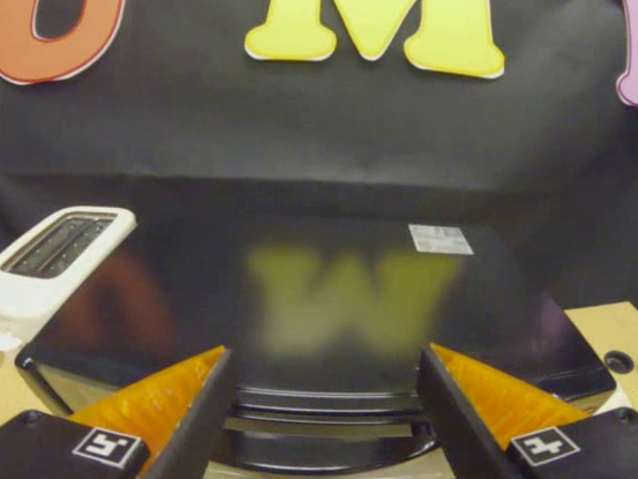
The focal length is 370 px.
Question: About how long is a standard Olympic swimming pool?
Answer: 50 metres

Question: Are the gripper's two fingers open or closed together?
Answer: Open

Question: camera to the black toaster oven located at <331, 286> distance pls
Round it. Tell me briefly.
Answer: 0.23 meters or so.

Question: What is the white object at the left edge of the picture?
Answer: A toaster

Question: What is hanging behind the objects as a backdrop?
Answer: A plain black sheet with colourful letters

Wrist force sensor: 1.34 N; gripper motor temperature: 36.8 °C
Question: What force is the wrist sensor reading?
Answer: The wrist sensor is reading a force of 1.34 N.

